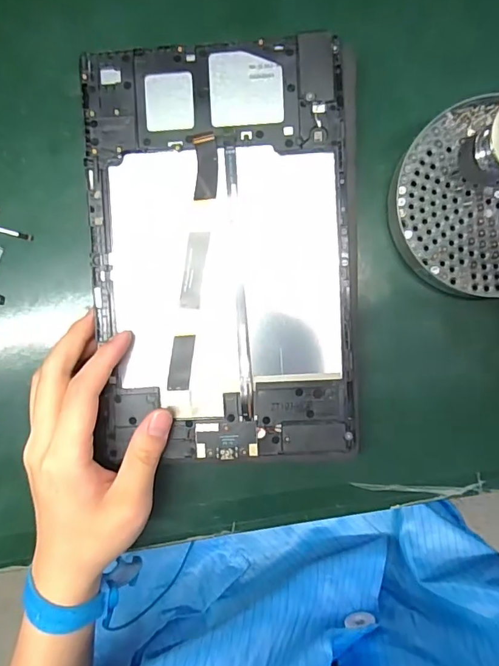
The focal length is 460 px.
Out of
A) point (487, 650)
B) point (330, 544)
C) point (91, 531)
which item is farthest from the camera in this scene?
point (330, 544)

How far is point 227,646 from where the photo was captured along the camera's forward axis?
0.872 ft

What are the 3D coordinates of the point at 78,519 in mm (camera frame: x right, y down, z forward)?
(-95, 103, 252)

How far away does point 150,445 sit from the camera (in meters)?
0.26

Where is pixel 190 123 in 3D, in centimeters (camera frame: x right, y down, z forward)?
(-3.5, -12.2, 27.2)

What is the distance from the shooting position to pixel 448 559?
0.34 meters

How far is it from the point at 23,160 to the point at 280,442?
0.24 m

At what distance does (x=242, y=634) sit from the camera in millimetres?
276

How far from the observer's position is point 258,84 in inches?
10.67

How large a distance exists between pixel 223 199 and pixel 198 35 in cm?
11.0

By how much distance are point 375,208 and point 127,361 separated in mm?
181

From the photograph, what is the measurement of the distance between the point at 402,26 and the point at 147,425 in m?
0.29

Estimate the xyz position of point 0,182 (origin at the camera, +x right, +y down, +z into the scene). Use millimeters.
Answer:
(-163, -98, 298)

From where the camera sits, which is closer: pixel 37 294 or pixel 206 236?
pixel 206 236

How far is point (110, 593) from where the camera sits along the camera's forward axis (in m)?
0.30

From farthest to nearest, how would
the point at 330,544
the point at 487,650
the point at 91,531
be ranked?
the point at 330,544 > the point at 487,650 > the point at 91,531

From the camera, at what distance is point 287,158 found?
0.896ft

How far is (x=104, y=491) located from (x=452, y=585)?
234mm

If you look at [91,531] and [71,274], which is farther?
[71,274]

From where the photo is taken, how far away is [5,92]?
300 mm

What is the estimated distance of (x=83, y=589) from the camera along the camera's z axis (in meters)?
0.27

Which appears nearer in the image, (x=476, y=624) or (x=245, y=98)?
(x=245, y=98)

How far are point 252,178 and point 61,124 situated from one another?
5.35 inches
